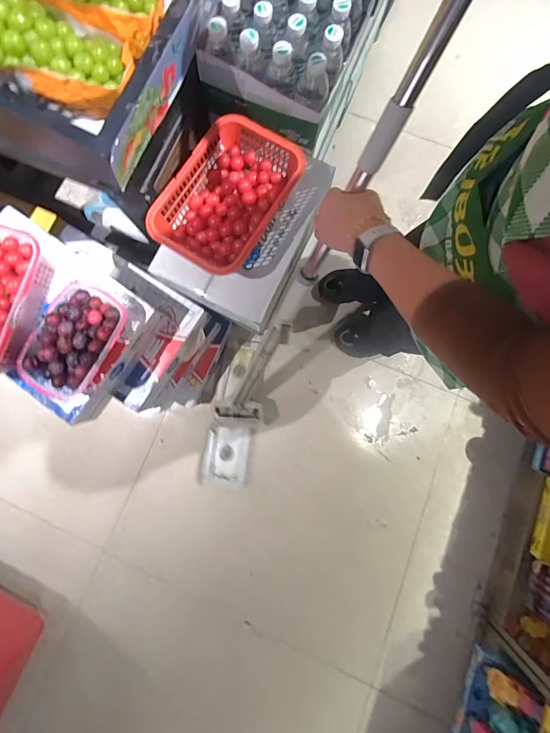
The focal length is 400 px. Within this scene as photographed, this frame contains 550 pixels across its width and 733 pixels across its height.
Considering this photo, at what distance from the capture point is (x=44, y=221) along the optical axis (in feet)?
3.180

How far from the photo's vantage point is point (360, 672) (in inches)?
49.84

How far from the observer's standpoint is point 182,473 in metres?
1.278

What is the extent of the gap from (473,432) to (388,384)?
0.272 m

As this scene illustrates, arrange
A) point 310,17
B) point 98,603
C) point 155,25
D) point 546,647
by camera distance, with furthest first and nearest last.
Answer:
1. point 98,603
2. point 546,647
3. point 310,17
4. point 155,25

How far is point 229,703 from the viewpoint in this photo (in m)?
1.227

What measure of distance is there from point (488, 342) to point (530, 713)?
40.39 inches

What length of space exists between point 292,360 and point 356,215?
832 millimetres

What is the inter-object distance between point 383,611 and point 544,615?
0.377 meters

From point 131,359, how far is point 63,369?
167mm

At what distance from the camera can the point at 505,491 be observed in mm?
1276

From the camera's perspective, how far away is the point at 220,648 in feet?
4.005

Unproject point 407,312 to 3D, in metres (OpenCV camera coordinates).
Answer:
(0.138, -0.066, 0.429)

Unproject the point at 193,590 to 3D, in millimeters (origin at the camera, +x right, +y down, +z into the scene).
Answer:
(-226, 562, 1241)

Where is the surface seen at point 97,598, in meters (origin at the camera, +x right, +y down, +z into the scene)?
(-0.482, 0.581, 1.225)

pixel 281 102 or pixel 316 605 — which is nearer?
pixel 281 102

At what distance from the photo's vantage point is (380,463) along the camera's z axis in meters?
1.318

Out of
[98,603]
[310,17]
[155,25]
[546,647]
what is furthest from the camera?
[98,603]

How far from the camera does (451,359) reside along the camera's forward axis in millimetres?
382

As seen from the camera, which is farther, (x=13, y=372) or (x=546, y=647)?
(x=546, y=647)

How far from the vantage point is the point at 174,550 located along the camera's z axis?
1.252m

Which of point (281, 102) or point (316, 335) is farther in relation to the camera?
point (316, 335)

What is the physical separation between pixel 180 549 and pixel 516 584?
0.873 metres
